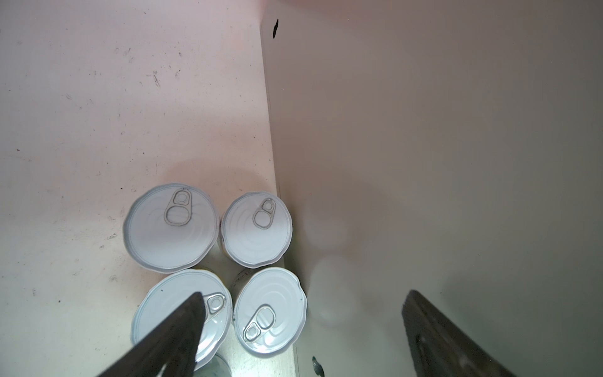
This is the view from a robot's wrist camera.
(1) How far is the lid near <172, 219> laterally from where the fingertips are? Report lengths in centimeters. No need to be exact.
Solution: left by 12
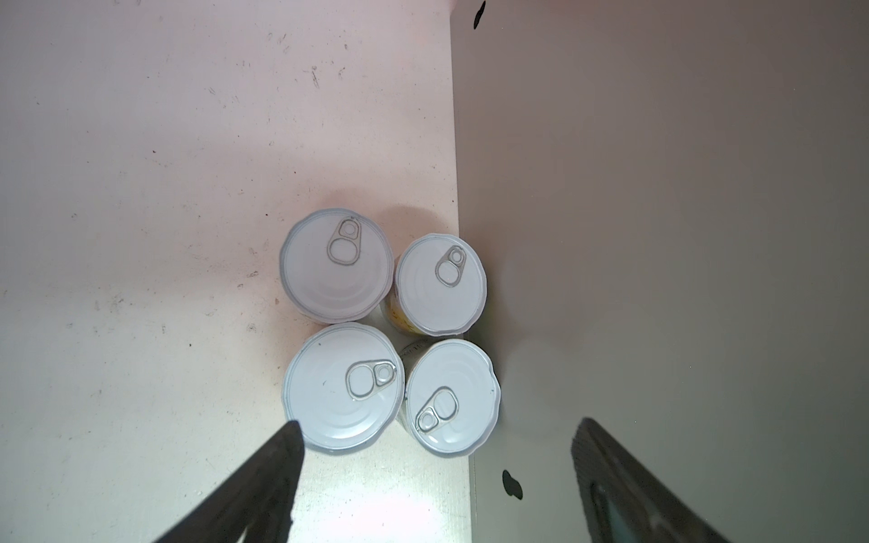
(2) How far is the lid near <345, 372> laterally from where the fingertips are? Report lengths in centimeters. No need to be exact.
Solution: left by 6
